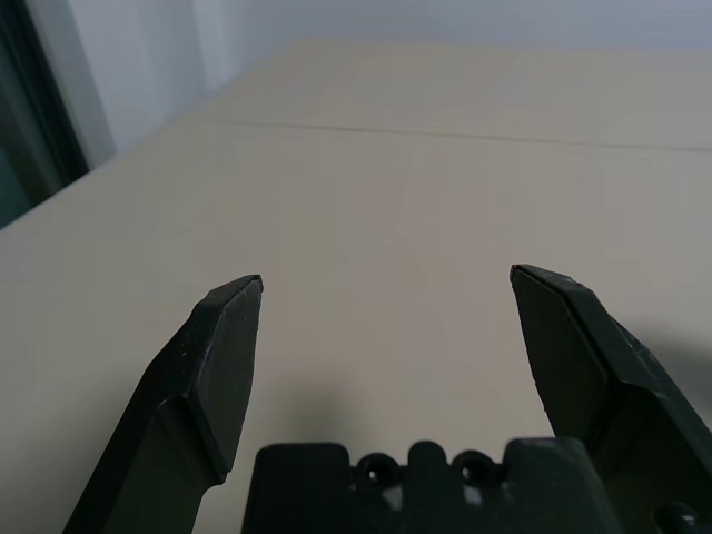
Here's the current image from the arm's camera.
please estimate depth for the spot at pixel x=543, y=325
Measure in cm. Just the number. -> 10.1
camera to the spot at pixel x=549, y=304 distance pls
Measure in cm. Just the number. -> 9.8
What is the Euclidean distance between the spot at pixel x=543, y=325 and the spot at pixel x=636, y=323, in cm? Just the number. -> 17.9
Of the spot at pixel x=216, y=324 and the spot at pixel x=521, y=255, which is a longer way from the camera? -> spot at pixel x=521, y=255
Is the spot at pixel x=582, y=409 nearer to the point the photo was taken from than the spot at pixel x=636, y=323? -> yes
What is the depth value of the spot at pixel x=187, y=483, in cm? Just the number. -> 7.9
In the actual world, the spot at pixel x=216, y=324 is how far from the spot at pixel x=187, y=483, in cm? Just the number. -> 3.0
